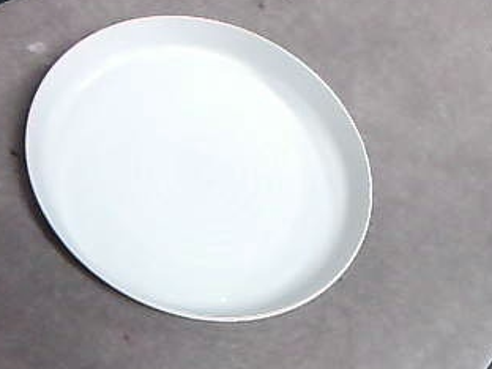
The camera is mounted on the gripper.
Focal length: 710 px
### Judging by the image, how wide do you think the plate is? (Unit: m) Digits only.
0.19

